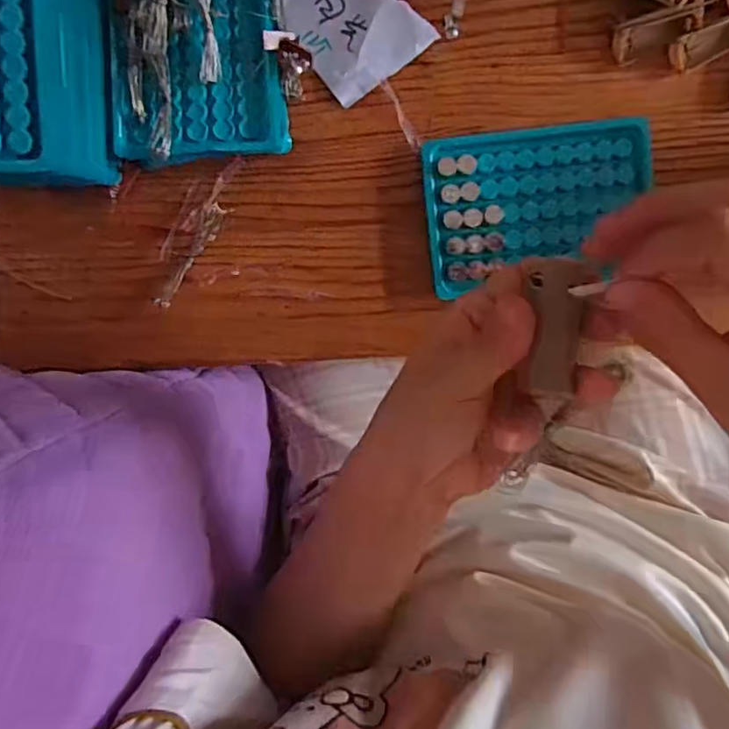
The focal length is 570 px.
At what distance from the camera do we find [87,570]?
240 millimetres

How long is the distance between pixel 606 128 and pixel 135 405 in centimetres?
30.8

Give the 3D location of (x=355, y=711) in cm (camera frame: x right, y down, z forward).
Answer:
(-0.4, 14.6, 27.0)

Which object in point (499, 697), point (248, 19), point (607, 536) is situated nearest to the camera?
point (499, 697)

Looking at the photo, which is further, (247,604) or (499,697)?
(247,604)

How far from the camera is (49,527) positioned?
217mm

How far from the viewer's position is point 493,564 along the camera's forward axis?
1.104 feet

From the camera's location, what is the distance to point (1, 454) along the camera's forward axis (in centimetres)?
22.6

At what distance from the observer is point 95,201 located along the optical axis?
0.342 meters

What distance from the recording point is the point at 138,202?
0.345 meters

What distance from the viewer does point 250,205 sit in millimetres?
349

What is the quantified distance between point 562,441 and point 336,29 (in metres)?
0.298

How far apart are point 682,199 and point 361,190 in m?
0.206

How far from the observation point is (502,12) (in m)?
0.322

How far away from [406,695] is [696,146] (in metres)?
0.337

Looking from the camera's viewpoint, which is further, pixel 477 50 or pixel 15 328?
pixel 15 328

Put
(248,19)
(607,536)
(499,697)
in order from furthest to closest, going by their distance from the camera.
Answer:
1. (607,536)
2. (248,19)
3. (499,697)

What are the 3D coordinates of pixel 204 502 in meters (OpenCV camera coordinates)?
(-0.089, 0.073, 0.332)

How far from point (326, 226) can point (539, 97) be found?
0.152 m

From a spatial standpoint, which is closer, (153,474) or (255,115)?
(153,474)

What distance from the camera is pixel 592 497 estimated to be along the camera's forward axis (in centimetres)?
37.3

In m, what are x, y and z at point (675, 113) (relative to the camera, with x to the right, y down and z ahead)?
(0.187, -0.152, 0.328)

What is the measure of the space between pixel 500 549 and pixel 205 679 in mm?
166
